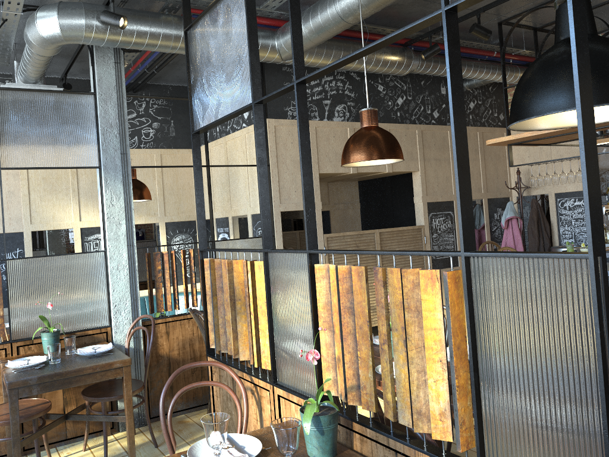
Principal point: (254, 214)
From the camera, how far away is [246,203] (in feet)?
17.7

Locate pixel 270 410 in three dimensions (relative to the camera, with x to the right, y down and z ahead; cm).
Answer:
(8, 88, 237)

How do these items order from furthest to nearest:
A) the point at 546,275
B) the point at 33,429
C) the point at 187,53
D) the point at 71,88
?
the point at 71,88 → the point at 33,429 → the point at 187,53 → the point at 546,275

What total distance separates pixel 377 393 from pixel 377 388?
1.03 m

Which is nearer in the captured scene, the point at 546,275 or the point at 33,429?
the point at 546,275

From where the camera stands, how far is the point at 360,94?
217 inches

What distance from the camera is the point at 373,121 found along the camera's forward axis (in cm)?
306

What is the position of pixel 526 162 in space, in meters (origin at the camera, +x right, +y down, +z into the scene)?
(3.34, -0.64, 6.46)

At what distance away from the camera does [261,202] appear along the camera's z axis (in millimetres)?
2345

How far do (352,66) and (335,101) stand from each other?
24.8 inches

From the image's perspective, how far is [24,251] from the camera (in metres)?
5.48

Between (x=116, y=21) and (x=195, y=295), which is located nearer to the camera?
(x=116, y=21)

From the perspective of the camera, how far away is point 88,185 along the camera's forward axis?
19.1 feet

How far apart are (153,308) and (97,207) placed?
199cm

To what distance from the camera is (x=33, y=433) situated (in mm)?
3276

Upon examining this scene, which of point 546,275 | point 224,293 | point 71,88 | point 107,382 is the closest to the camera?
point 546,275

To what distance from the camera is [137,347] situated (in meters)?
4.19

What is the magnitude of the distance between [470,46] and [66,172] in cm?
445

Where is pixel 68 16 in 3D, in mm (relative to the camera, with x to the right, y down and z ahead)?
(-1250, -1330, 3511)

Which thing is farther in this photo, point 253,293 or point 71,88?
point 71,88

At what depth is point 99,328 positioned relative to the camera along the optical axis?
409 centimetres

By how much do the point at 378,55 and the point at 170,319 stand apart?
3.01 meters

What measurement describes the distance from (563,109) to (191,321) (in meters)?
3.33
